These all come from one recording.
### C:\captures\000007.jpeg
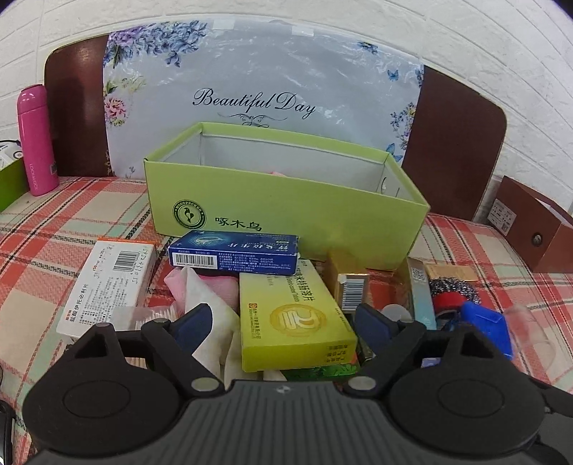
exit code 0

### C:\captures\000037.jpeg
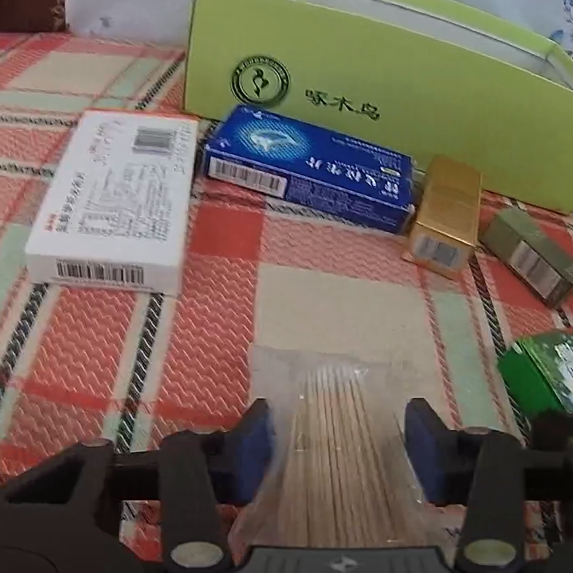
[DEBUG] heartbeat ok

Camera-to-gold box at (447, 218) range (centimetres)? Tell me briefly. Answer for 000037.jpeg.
The camera is 24.2 centimeters from the gold box at (447, 218).
